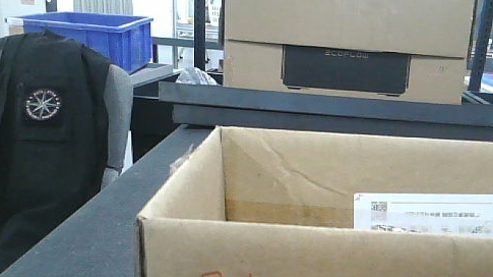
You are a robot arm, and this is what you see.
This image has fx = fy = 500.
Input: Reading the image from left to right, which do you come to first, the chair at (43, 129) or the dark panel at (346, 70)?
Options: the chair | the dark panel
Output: the chair
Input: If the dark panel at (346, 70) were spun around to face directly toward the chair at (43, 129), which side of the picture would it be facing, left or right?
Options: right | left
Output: left
